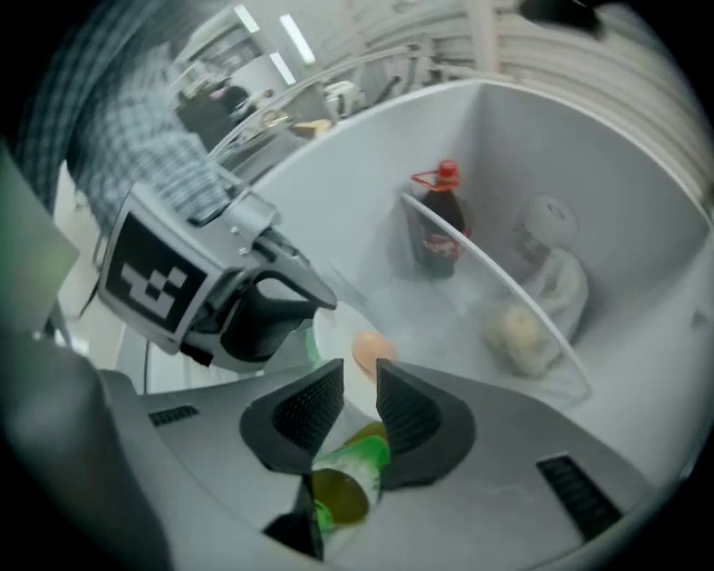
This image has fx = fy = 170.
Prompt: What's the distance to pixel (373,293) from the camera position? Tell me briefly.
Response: Looks like 51.2 centimetres.

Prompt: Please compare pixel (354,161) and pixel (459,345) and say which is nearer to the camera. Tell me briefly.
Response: Pixel (354,161), by the look of it.

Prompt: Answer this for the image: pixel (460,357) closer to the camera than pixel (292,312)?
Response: no

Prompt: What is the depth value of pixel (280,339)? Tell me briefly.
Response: About 12.9 centimetres.

